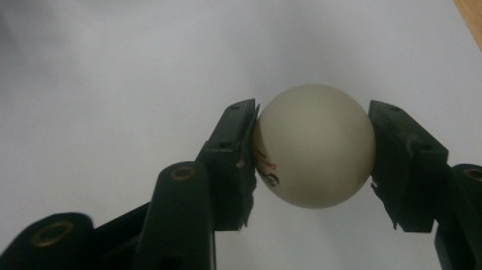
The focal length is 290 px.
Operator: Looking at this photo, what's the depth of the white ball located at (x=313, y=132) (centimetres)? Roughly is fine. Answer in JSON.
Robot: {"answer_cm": 9}
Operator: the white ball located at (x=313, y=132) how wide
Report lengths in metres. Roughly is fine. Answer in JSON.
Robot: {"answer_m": 0.04}
